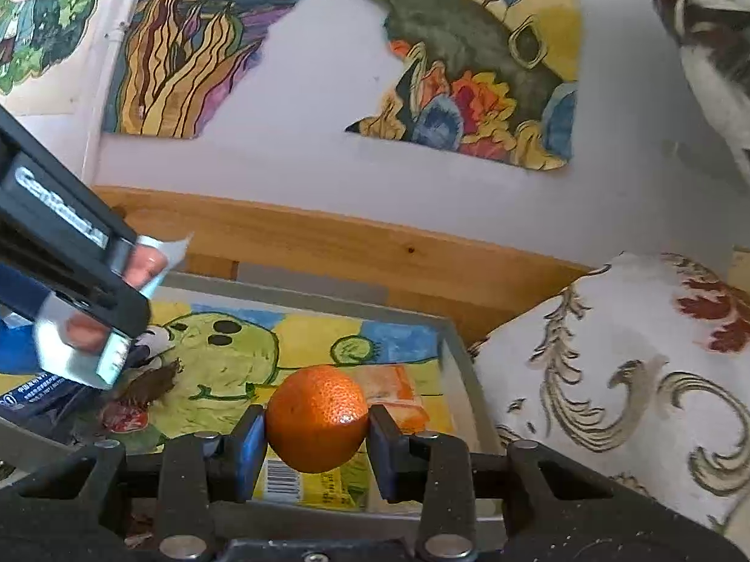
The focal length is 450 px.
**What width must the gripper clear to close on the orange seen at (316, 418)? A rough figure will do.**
3 centimeters

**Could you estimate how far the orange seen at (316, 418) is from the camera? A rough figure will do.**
13 centimeters

